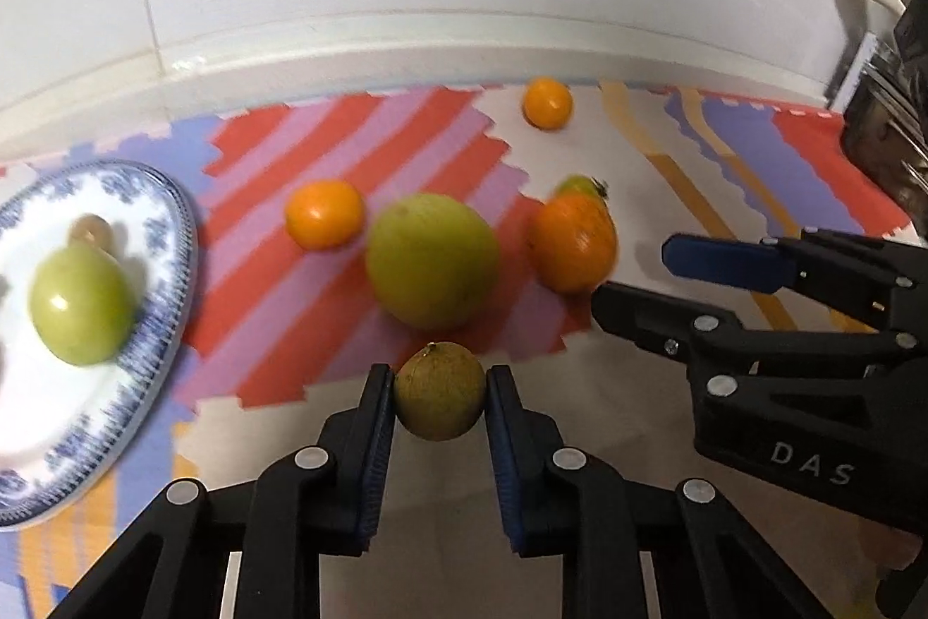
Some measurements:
Sliding the green apple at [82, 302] straight sideways in the image until it meets the small brown round fruit at [438, 388], which direction would it travel: right or left? Right.
If a detector's box for the small brown round fruit at [438, 388] landed squarely on the green apple, is the box displaced to the left or right of where it belongs? Left.
